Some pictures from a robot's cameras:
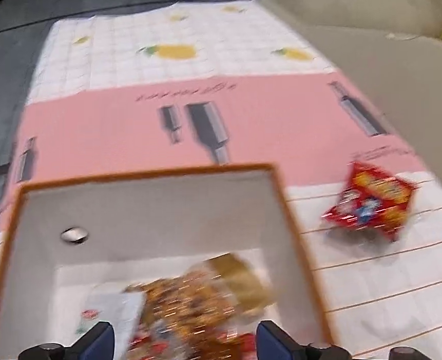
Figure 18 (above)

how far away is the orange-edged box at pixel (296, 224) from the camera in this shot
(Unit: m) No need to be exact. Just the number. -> 0.27
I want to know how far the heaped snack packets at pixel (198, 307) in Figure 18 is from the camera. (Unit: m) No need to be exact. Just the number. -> 0.30
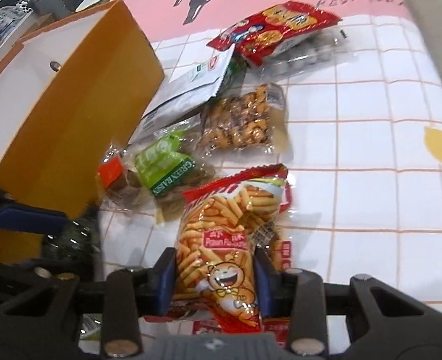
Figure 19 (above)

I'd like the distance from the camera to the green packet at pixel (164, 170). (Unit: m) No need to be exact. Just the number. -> 0.23
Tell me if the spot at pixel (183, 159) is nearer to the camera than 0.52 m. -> yep
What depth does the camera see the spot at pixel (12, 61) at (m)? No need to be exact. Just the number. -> 0.36
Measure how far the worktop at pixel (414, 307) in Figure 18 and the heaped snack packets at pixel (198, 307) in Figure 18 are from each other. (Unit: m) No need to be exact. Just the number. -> 0.23
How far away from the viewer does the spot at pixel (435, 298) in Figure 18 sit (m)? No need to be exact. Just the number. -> 0.35
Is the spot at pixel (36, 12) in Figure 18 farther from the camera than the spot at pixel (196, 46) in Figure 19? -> yep
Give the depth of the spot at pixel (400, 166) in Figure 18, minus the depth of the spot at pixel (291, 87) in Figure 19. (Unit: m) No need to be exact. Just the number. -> 0.21
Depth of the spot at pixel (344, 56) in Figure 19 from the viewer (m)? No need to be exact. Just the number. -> 0.29
